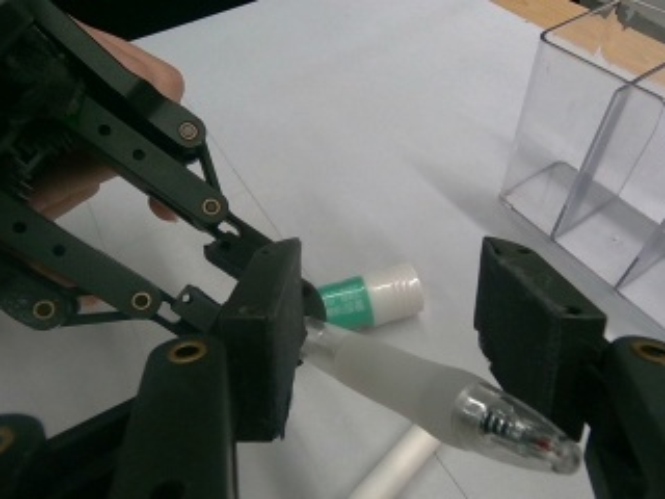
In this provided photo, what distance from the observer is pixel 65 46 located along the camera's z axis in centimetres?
11.6

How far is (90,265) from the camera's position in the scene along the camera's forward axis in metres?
0.118

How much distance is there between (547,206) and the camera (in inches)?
9.30

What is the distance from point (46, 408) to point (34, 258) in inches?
5.43

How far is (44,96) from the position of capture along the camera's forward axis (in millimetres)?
114

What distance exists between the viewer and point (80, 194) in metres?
0.172

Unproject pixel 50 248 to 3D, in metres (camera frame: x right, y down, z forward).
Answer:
(-0.070, 0.000, 0.115)

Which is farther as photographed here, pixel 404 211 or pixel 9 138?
pixel 404 211

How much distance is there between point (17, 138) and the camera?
118 millimetres

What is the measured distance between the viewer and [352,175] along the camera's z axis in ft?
0.967

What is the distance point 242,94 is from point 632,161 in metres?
0.280

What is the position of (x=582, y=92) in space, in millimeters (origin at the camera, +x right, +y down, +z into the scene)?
(105, -66, 184)

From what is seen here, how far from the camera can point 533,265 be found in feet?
0.280

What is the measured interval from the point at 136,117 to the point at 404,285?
0.133 m

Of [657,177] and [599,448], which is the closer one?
[599,448]

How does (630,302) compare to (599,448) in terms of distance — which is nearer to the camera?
(599,448)

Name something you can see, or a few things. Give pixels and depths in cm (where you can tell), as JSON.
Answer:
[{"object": "small bottle", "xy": [375, 298], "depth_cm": 20.8}, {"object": "clear plastic pen", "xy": [431, 394]}]

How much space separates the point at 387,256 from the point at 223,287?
9.2 cm
